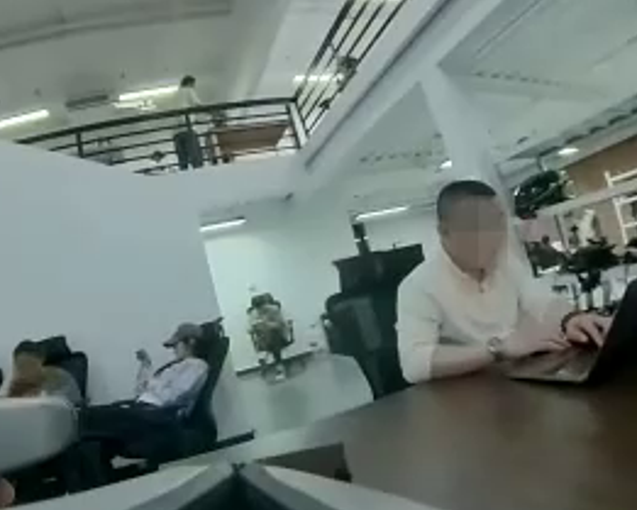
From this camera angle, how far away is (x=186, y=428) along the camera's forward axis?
5.726ft

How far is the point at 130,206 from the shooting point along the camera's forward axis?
2499 millimetres

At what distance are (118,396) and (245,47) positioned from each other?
5.994 m

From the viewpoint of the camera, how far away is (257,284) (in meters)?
5.287

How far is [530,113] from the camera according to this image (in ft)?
14.279

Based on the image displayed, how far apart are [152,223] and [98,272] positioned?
536 mm

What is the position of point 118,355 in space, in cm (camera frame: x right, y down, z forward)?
(-134.3, 67.3, 218.8)

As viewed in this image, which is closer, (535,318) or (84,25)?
(535,318)

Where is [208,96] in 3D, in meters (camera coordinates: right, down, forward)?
(-2.279, -3.480, 7.449)

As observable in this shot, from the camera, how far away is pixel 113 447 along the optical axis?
5.026 feet

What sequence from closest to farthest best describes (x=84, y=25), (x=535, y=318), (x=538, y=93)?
(x=535, y=318), (x=538, y=93), (x=84, y=25)

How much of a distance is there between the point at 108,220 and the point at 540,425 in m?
2.706

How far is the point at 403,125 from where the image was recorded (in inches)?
149.14

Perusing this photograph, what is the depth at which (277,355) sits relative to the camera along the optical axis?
470.9 centimetres

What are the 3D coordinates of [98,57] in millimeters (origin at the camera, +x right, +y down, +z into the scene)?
(-3690, -3575, 5360)

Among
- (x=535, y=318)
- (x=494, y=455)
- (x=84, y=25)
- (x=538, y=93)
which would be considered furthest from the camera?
(x=84, y=25)

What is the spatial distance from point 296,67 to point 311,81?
190.3 cm

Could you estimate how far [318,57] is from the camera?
4.214 metres

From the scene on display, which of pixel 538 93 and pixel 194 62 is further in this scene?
pixel 194 62

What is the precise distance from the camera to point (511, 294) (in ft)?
3.761

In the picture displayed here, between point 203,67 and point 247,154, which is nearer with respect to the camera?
point 247,154

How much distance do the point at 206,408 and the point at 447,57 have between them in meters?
2.825

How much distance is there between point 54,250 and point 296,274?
3.734 metres
